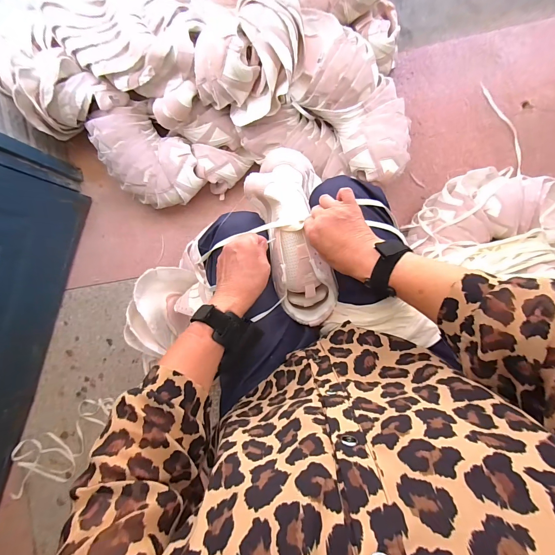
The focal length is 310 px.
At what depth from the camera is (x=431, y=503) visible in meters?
0.163

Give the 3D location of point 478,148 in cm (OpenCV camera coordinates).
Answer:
(55.9, -35.8, 83.4)

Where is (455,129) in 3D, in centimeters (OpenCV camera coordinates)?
(49.5, -41.1, 83.3)

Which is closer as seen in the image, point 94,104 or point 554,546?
point 554,546

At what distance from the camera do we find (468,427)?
0.206 meters

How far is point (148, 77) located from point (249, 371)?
2.320 feet

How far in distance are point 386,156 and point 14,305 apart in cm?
97.7

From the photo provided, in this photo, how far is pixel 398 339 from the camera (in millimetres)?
351

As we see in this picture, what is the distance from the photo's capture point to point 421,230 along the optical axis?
0.731 metres

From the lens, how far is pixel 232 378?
1.442 ft

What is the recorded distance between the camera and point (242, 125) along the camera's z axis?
749 millimetres

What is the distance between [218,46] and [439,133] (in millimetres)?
614

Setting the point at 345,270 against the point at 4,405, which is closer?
the point at 345,270

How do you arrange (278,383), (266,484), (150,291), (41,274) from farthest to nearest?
(41,274)
(150,291)
(278,383)
(266,484)

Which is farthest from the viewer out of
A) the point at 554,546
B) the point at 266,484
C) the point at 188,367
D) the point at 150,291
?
the point at 150,291

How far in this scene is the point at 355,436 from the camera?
0.721ft

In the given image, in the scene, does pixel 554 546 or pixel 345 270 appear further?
pixel 345 270

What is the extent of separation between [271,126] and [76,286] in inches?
29.66

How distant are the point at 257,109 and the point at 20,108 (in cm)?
60.3

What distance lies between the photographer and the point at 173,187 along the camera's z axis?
0.805 meters

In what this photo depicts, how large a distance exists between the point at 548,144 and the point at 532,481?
100.5 cm

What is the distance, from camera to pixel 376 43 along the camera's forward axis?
0.691m

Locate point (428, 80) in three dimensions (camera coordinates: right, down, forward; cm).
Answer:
(42.5, -55.4, 84.3)
